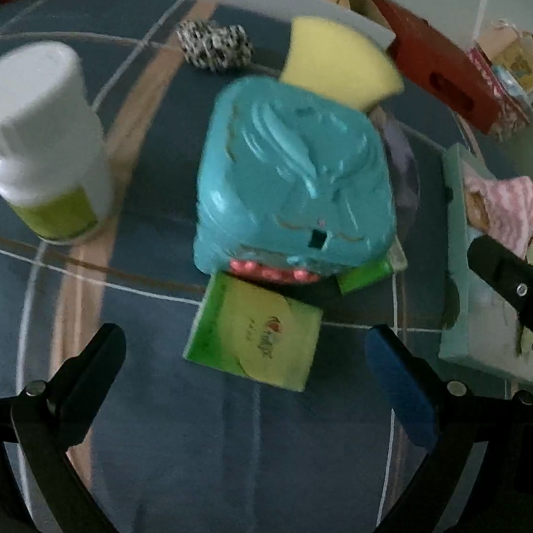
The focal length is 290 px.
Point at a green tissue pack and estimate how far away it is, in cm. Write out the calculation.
Location: (259, 334)
Endpoints: (242, 376), (269, 290)
Size in the image = √((269 − 242)² + (376 − 290)²) = 90 px
Physical size ≈ 4.5 cm
Depth = focal length × physical size ÷ size in the image = 290 × 4.5 ÷ 90 = 14.5 cm
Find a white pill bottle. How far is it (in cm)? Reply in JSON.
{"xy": [26, 115], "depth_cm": 6.6}
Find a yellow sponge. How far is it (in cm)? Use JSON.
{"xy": [333, 62], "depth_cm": 13.6}
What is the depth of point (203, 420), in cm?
13.4
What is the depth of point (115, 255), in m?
0.153
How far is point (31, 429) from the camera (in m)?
0.047
